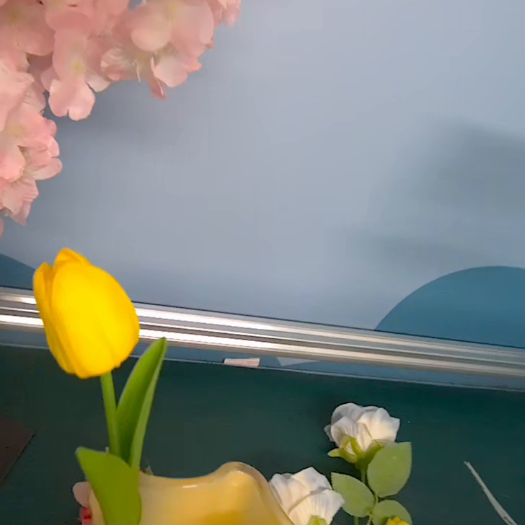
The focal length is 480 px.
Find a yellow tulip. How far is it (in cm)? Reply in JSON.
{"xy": [89, 316], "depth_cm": 16.4}
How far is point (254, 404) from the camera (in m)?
0.567
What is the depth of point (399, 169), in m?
0.502
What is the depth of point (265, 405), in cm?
56.9
